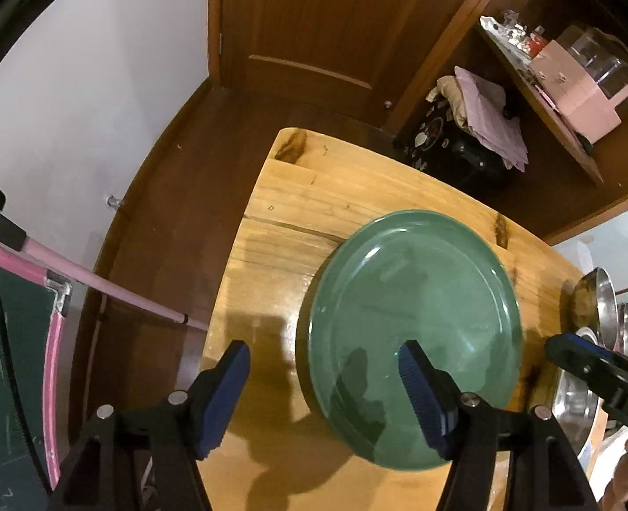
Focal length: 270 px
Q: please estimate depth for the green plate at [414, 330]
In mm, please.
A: Maybe 165 millimetres.
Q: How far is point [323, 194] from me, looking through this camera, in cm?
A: 18.8 centimetres from the camera.
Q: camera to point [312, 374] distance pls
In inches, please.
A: 5.2 inches from the camera.
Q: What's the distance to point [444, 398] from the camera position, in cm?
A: Maybe 6.9 centimetres.
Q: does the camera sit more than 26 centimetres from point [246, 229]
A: No.
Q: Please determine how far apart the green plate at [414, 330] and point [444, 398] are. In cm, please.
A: Roughly 9.9 centimetres in a straight line.
